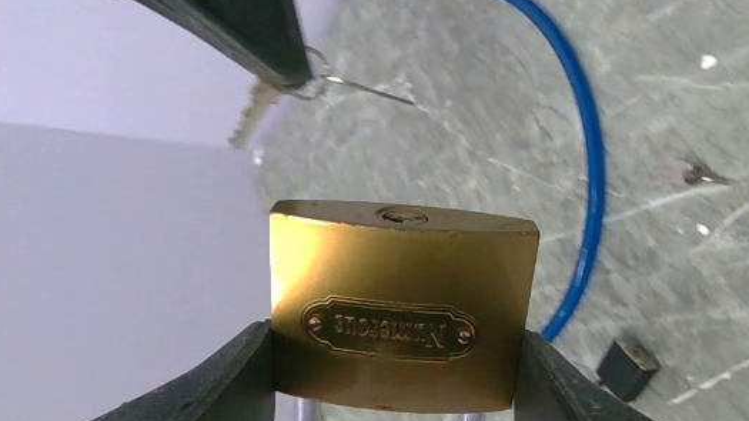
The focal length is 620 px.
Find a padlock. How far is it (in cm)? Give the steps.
Location: (401, 280)
Edge pixels: (272, 298), (525, 318)
Apparent span = √((525 - 272)² + (318 - 298)²) = 254 px
True span ≈ 5.5 cm
Distance = focal length · true span / apparent span = 620 · 5.5 / 254 = 13.4 cm
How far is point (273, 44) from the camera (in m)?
0.219
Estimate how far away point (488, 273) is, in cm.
13.0
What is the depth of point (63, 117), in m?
0.834
